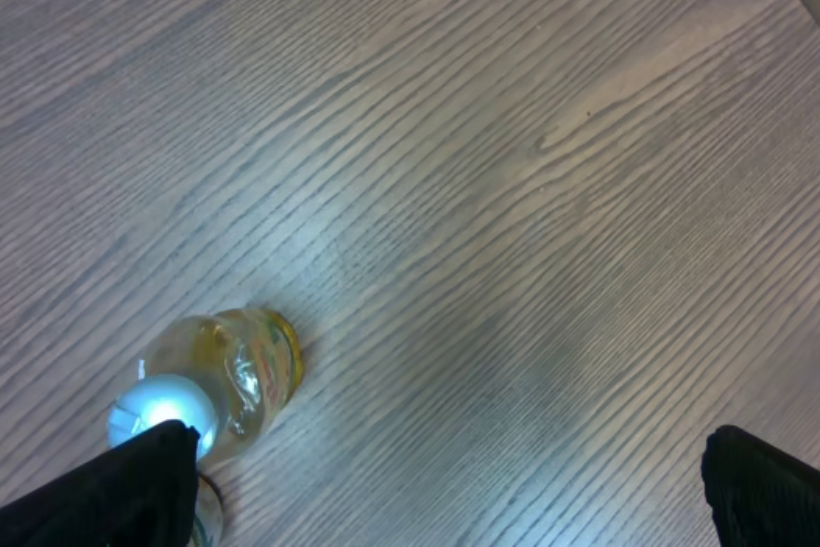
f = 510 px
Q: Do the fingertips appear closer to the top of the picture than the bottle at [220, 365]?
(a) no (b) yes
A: a
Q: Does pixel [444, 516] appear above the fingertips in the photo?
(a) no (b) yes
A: a
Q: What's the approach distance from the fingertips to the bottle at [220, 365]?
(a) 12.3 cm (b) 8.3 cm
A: b
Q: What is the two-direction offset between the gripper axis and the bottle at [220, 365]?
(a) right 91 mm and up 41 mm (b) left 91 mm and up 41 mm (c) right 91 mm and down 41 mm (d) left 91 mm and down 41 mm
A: d
